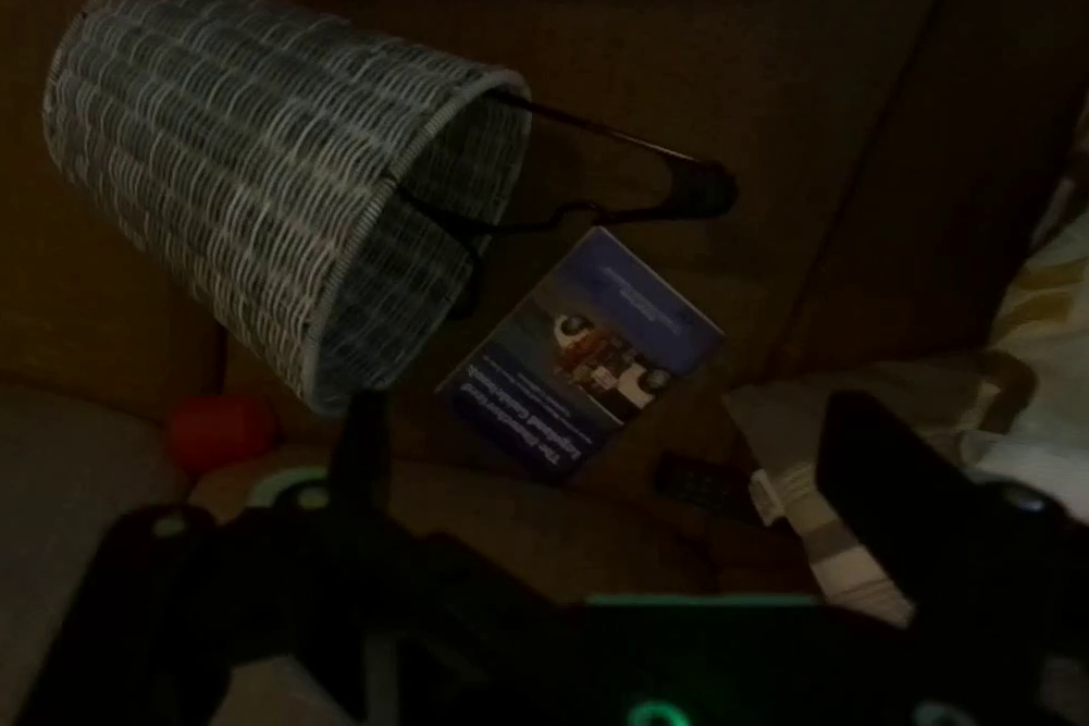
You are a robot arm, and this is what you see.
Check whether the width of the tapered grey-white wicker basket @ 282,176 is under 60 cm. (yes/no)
yes

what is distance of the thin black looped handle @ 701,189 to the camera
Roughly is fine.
around 61 cm

